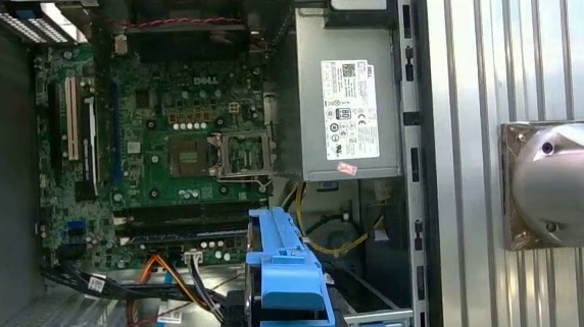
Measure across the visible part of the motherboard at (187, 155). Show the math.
True span ~ 24.5 cm
Edge pixels: (38, 158), (270, 154)
Apparent span = sqrt((270 - 38)**2 + (158 - 154)**2) = 232 px
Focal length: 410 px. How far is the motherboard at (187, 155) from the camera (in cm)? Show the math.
Distance from the camera = focal length * true span / apparent span = 410 * 24.5 / 232 = 43.3 cm
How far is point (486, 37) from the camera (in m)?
0.502
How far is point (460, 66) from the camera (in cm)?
49.8
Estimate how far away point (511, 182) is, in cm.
49.5
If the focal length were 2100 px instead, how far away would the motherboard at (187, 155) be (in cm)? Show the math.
Distance from the camera = focal length * true span / apparent span = 2100 * 24.5 / 232 = 221.8 cm
